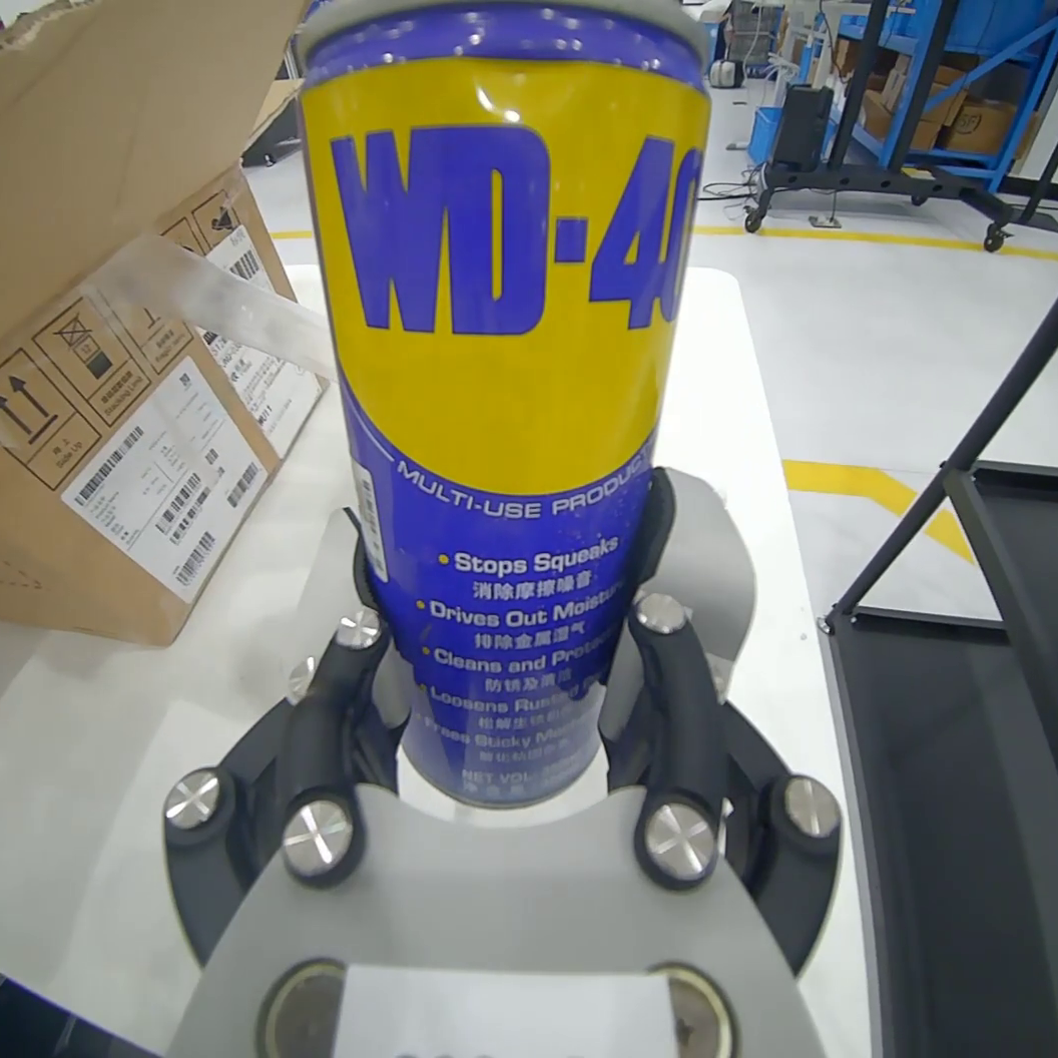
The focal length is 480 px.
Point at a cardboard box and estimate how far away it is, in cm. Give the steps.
Position in the image: (983, 122)
Edges: (975, 152), (983, 100)
Apparent size = √((983 - 975)² + (152 - 100)²) = 53 px
Actual size ≈ 22.0 cm
Distance from the camera = focal length · actual size / apparent size = 480 · 22.0 / 53 = 199.2 cm
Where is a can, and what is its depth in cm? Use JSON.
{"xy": [502, 163], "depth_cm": 5.4}
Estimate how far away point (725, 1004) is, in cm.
4.5
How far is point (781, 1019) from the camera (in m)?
0.043
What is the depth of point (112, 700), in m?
0.242
